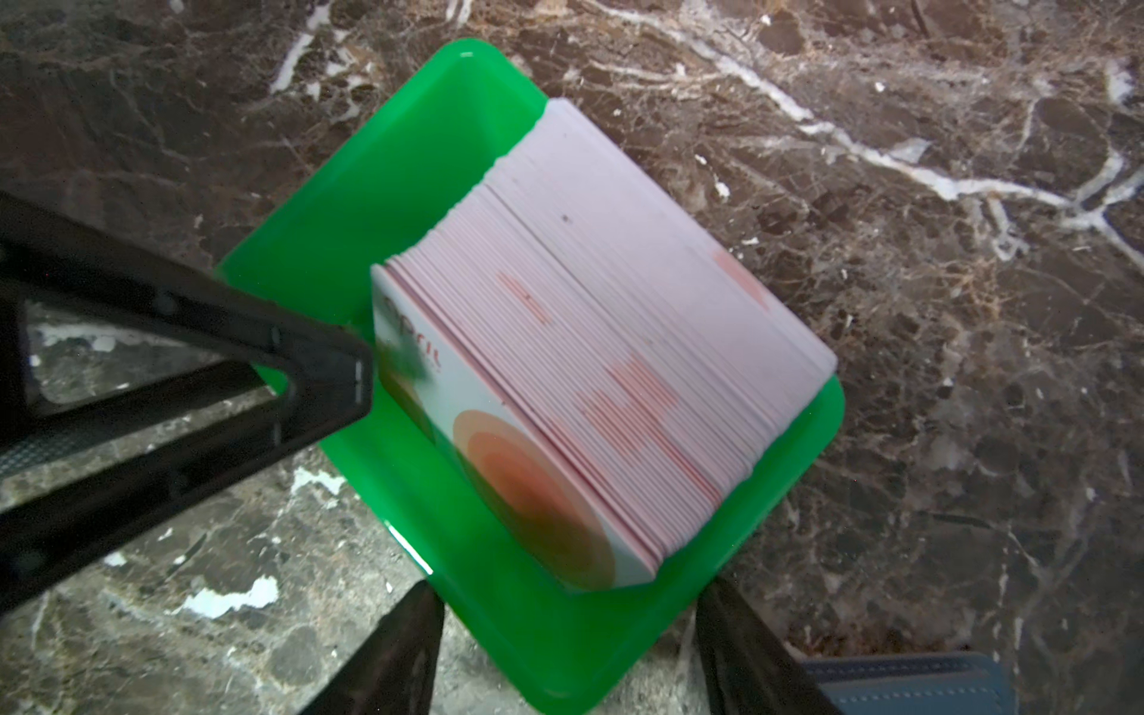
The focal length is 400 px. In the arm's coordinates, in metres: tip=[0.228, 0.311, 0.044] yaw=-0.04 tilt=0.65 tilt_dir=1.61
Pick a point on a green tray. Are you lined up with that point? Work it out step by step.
Green tray: pixel (347, 204)
Where the gripper would land if lowered straight down: (575, 559)
Gap right in the picture: about -0.060 m
Gap up in the picture: about 0.093 m
Picture right, in the arm's axes = (cos(yaw), sin(yaw)) = (cos(-0.04), sin(-0.04)) = (0.999, -0.040)
Picture up, in the arm's axes = (-sin(yaw), cos(yaw)) = (0.040, 0.999)
Move = gap right * picture right + gap up * picture up = -0.060 * (0.999, -0.040) + 0.093 * (0.040, 0.999) = (-0.056, 0.095) m
Target = tip + move = (0.228, 0.311) + (-0.056, 0.095) = (0.172, 0.406) m
Length of the move = sqrt((-0.056)^2 + 0.095^2) = 0.110 m
Lined up (within 0.02 m)? 0.110 >= 0.02, so no
